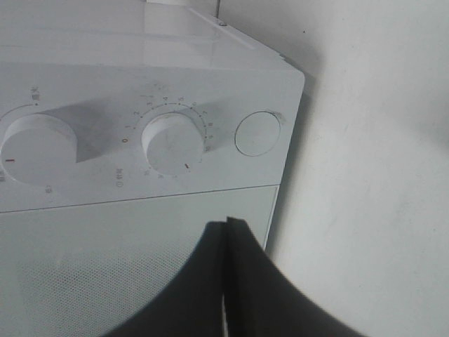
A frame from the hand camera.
narrower than 16 mm, the large dial at (172, 138)? no
Which sits further from the lens, the large dial at (172, 138) or the round button at (257, 133)? the round button
